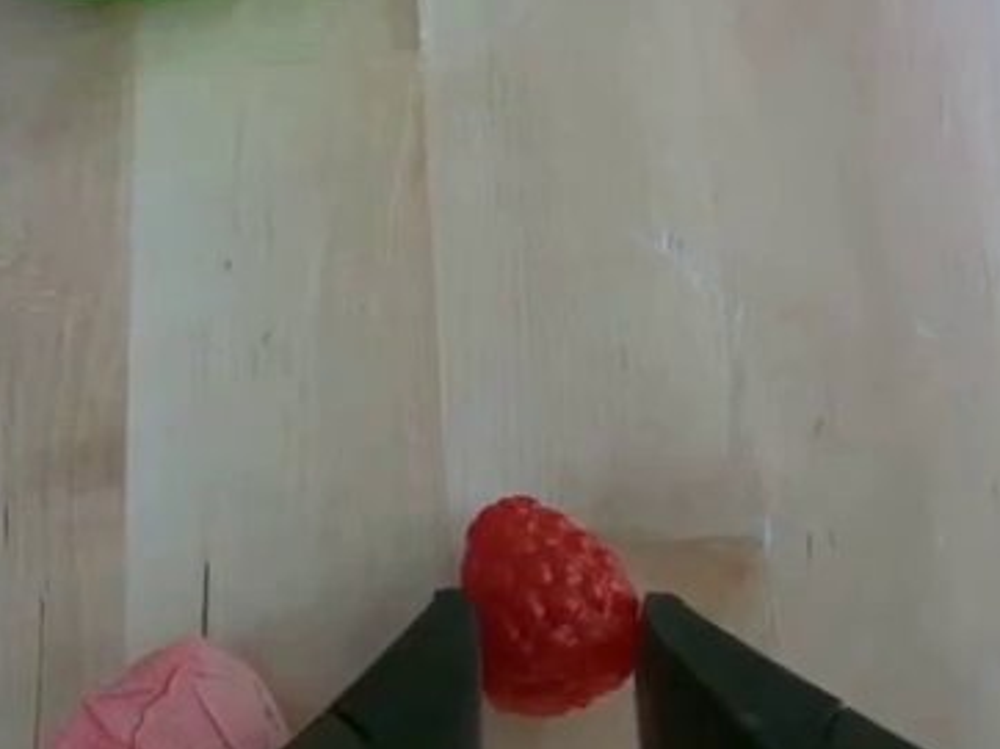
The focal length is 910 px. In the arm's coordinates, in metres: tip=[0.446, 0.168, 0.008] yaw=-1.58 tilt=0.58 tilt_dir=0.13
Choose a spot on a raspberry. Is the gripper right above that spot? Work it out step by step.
Raspberry: pixel (542, 579)
Spot straight below the gripper: (576, 630)
Error right in the image: about -0.003 m
Error up in the image: about 0.006 m
Image right, in the arm's axes = (cos(yaw), sin(yaw)) = (cos(-1.58), sin(-1.58)) = (-0.009, -1.000)
Image up, in the arm's axes = (-sin(yaw), cos(yaw)) = (1.000, -0.009)
Move = error right * image right + error up * image up = -0.003 * (-0.009, -1.000) + 0.006 * (1.000, -0.009) = (0.006, 0.003) m
New position = tip + move = (0.446, 0.168) + (0.006, 0.003) = (0.452, 0.171) m
Distance to move = sqrt(0.006^2 + 0.003^2) = 0.007 m
Lined up (within 0.02 m)? 0.007 < 0.02, so yes
